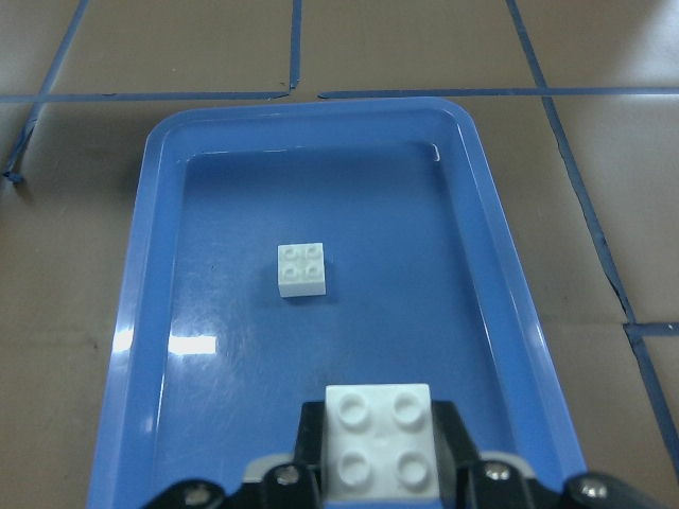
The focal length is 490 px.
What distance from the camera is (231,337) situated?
13.24 inches

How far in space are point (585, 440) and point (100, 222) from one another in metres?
0.377

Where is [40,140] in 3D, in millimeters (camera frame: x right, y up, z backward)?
(-268, 102, -438)

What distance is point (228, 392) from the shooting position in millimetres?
315

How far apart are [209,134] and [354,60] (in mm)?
177

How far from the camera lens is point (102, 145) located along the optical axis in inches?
17.13

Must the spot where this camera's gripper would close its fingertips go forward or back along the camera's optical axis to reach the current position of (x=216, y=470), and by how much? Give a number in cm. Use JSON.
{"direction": "forward", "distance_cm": 13.0}

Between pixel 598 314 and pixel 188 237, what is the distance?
306mm

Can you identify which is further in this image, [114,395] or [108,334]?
[108,334]

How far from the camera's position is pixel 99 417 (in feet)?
1.009

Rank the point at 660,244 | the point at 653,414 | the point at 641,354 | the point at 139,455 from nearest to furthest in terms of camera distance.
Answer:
the point at 139,455
the point at 653,414
the point at 641,354
the point at 660,244

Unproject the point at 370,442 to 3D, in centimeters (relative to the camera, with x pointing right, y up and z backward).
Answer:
(0.8, -5.4, -14.1)

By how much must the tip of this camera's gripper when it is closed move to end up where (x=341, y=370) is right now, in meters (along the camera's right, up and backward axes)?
(-0.012, -0.019, -0.164)

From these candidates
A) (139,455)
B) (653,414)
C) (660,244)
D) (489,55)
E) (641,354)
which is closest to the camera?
(139,455)

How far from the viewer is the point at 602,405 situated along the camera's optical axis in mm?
312

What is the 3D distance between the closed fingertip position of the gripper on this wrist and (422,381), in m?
0.167

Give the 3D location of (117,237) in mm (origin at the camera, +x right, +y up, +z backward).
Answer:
(-174, 14, -382)

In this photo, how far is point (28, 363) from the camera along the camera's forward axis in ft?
1.072

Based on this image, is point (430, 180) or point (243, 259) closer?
point (243, 259)

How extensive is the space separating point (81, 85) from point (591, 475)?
52.6 centimetres

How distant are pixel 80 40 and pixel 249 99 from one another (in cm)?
20.9

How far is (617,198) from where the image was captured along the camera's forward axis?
15.87 inches

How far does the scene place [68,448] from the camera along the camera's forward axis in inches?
11.72

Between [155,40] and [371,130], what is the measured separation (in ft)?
0.874

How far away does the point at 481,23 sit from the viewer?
532 mm

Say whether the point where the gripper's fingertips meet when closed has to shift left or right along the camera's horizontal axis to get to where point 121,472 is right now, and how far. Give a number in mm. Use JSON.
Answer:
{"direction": "left", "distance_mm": 132}

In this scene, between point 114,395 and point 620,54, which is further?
point 620,54
